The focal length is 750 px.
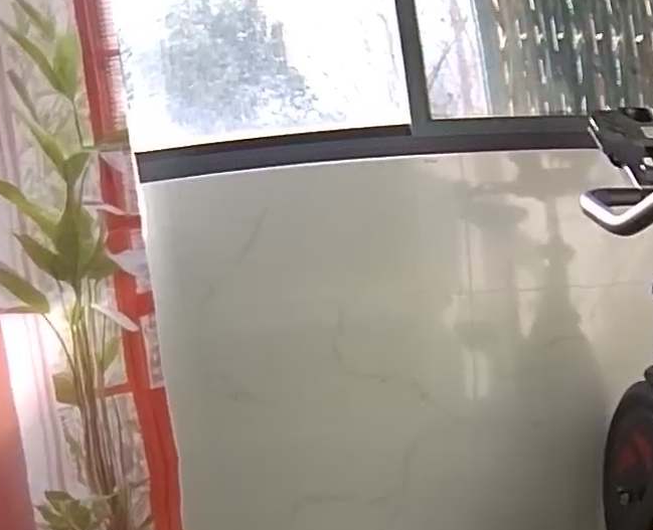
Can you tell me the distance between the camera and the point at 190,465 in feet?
5.262

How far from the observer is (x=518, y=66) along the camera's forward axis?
177.7 centimetres

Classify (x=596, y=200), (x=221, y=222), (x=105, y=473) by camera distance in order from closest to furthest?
1. (x=596, y=200)
2. (x=105, y=473)
3. (x=221, y=222)

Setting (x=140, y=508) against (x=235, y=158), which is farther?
(x=235, y=158)

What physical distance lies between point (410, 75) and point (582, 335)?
696 mm

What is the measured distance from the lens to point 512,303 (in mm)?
1637

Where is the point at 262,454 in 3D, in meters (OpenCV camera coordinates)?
(-0.139, 0.415, 1.617)

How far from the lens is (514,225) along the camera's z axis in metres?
1.627

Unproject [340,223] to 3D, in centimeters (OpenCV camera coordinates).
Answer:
(3.1, -8.8, 160.3)

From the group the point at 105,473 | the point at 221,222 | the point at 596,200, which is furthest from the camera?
the point at 221,222

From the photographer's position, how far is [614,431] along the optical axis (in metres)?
1.502

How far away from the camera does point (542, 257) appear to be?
1633 mm

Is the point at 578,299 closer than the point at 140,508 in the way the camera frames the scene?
No

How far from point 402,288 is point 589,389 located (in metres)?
0.500

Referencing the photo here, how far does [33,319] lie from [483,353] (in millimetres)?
958

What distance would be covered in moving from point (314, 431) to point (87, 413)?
1.788 ft

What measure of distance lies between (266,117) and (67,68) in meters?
0.527

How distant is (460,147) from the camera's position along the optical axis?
1.635 metres

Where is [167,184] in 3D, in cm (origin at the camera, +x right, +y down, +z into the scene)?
(-33.2, -17.5, 157.5)

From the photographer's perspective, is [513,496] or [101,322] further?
[513,496]

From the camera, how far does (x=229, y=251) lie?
1591 millimetres

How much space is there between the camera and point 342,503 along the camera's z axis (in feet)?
5.380

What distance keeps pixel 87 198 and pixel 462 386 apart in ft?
2.926
